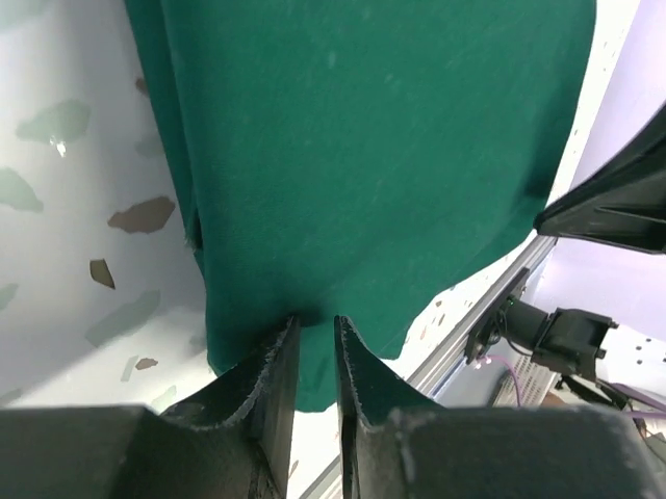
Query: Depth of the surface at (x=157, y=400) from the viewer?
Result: I'd say 16.3 centimetres.
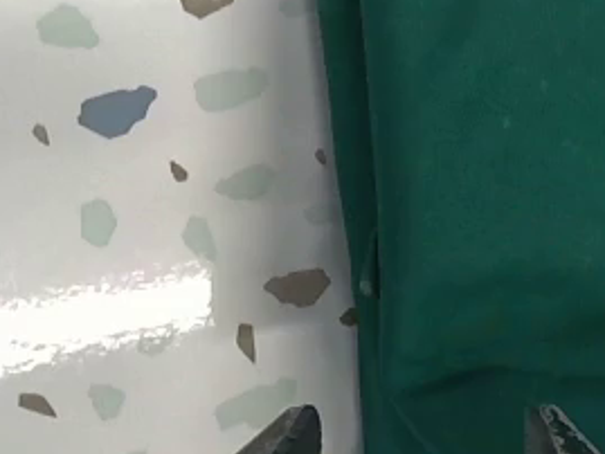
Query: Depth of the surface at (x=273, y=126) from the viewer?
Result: I'd say 25.0 centimetres.
